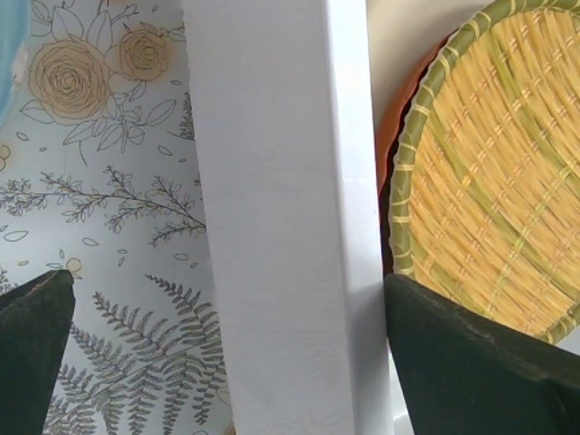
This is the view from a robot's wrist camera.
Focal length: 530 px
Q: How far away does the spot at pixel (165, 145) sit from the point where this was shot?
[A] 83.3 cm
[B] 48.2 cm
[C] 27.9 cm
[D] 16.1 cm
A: C
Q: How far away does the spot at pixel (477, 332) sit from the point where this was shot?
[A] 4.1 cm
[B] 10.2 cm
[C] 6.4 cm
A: B
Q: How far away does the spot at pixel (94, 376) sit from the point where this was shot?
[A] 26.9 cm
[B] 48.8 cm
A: A
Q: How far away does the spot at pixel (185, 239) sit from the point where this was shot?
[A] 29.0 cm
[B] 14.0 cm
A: A
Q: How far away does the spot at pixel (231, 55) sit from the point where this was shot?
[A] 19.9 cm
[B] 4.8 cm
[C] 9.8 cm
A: A
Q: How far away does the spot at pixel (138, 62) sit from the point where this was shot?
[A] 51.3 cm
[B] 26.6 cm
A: B
